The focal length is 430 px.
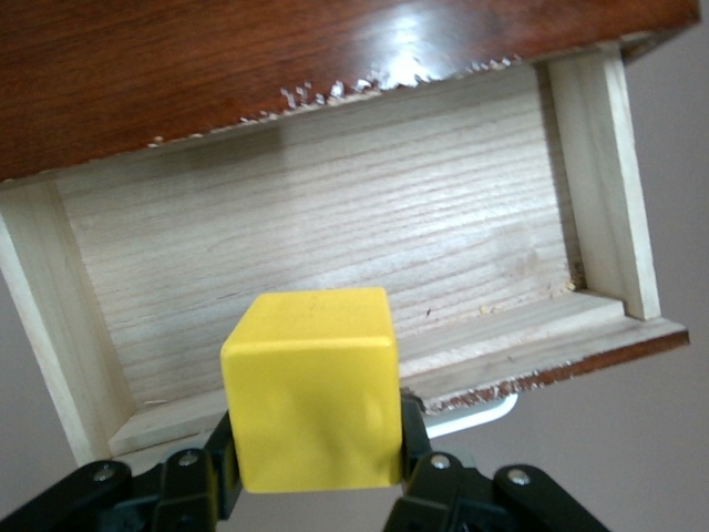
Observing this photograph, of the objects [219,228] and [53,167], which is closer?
[53,167]

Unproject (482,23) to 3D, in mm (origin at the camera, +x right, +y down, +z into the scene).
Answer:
(52, -102, 178)

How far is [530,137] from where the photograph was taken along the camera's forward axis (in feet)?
0.870

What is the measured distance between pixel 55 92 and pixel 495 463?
39.1 cm

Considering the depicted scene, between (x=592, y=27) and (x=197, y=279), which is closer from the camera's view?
(x=592, y=27)

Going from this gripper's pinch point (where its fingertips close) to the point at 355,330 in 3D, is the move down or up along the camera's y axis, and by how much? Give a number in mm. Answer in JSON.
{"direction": "up", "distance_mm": 41}

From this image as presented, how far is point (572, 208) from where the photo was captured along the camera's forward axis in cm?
27.2

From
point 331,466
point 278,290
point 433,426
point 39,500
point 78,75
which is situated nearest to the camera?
point 39,500

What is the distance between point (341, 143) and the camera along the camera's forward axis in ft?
0.843

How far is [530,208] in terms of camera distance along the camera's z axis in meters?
0.270

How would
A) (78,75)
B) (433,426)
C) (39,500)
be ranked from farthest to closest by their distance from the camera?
(433,426)
(78,75)
(39,500)

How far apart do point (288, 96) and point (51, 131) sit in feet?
0.313

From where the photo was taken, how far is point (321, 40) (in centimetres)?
17.2

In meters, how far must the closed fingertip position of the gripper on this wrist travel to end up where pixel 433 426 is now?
0.100

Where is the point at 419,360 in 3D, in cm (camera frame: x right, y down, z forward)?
(3.4, 5.2, 23.8)

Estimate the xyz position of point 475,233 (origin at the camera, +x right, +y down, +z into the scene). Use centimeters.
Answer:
(7.4, -2.2, 26.9)

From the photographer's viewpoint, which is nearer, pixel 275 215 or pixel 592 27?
pixel 592 27

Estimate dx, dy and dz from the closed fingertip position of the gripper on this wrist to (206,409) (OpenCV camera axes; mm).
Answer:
(-77, 23, 85)

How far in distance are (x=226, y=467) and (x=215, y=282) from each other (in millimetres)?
156

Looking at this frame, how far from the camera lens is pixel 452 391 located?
214 mm

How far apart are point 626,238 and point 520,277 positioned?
0.063 metres

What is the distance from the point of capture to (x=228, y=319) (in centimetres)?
26.5

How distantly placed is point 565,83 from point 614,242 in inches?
3.81

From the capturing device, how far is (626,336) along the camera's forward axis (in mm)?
224

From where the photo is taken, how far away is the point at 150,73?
16.8 centimetres

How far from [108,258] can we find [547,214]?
10.73 inches

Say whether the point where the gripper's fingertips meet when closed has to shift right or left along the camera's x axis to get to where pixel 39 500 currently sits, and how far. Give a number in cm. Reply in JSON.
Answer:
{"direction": "left", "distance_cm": 6.3}
